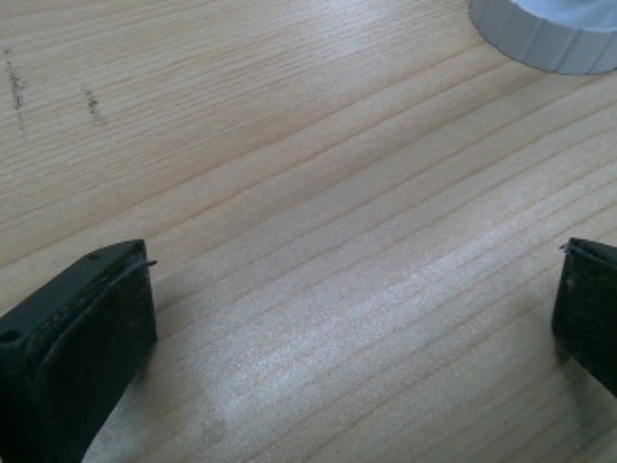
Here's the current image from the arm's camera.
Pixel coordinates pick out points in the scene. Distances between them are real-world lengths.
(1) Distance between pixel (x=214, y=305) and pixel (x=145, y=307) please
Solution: The vector from pixel (x=214, y=305) to pixel (x=145, y=307) has a length of 2.1 centimeters.
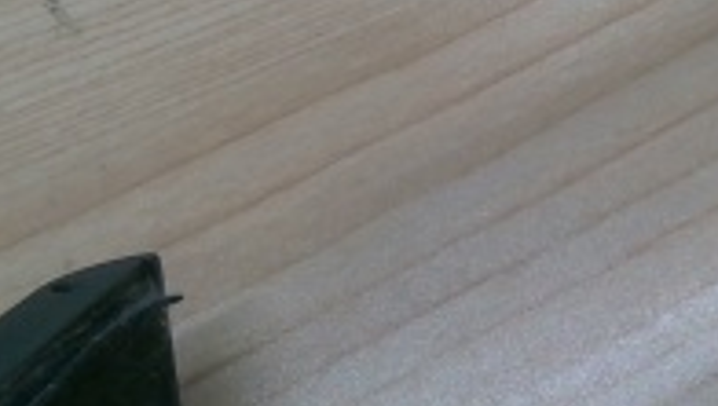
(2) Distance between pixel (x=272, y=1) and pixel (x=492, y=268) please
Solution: The vector from pixel (x=272, y=1) to pixel (x=492, y=268) has a length of 5.9 centimeters.
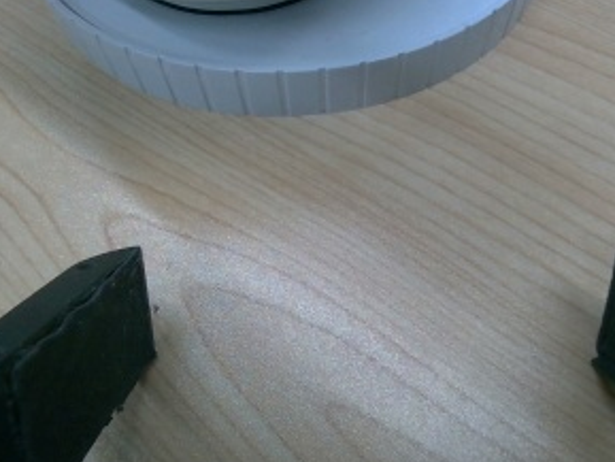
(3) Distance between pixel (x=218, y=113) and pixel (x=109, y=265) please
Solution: The vector from pixel (x=218, y=113) to pixel (x=109, y=265) has a length of 6.3 centimeters.
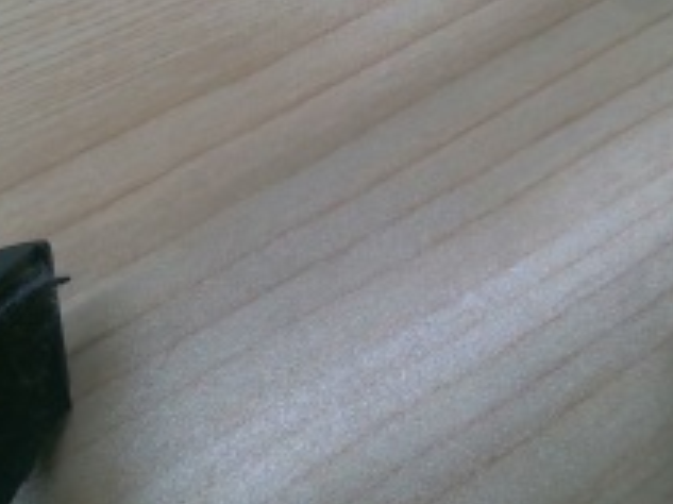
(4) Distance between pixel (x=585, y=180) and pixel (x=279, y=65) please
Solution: The vector from pixel (x=585, y=180) to pixel (x=279, y=65) has a length of 5.5 centimeters.
